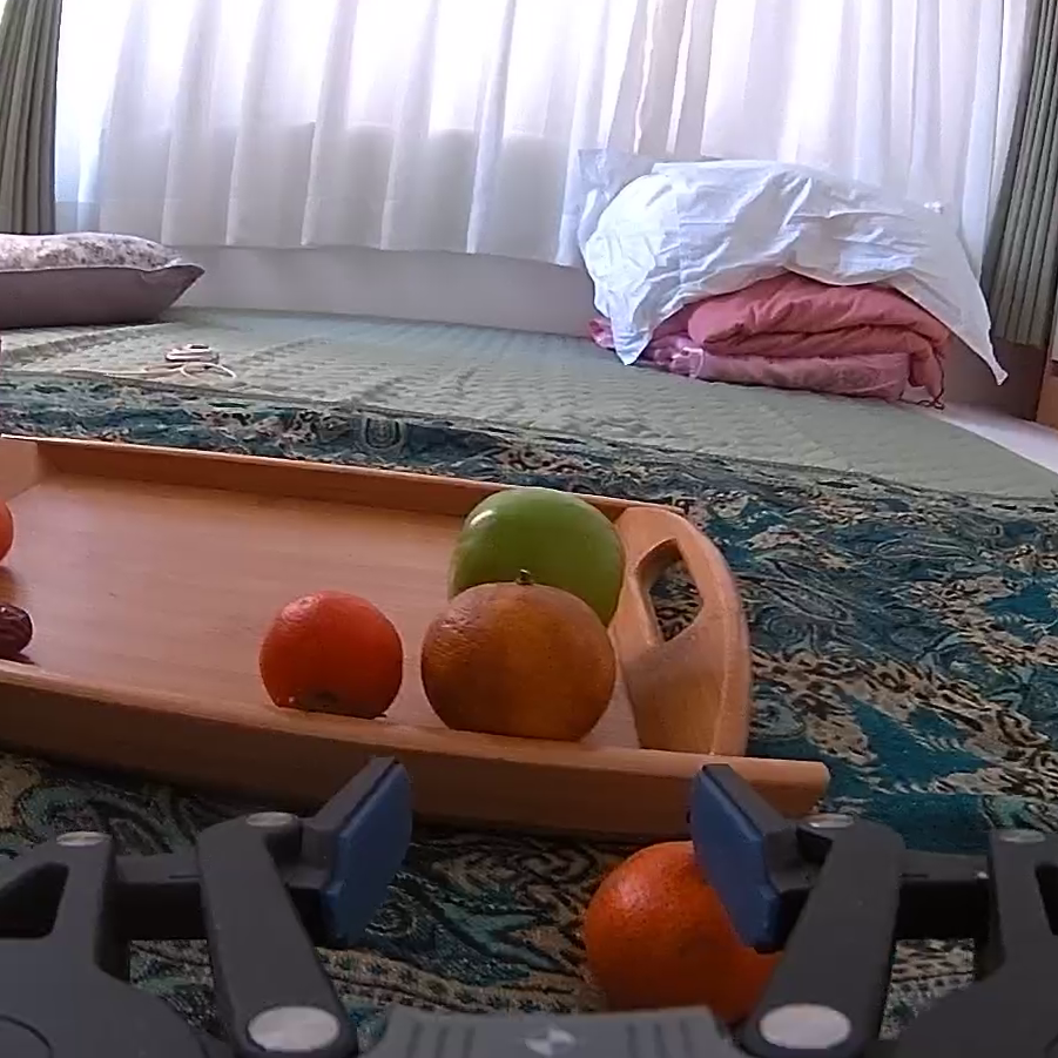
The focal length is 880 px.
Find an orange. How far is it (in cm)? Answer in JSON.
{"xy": [331, 647], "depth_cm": 22.1}
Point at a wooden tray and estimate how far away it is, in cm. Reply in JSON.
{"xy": [149, 567], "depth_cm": 32.6}
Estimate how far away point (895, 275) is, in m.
1.37
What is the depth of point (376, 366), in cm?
107.2
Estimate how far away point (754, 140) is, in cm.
164.5
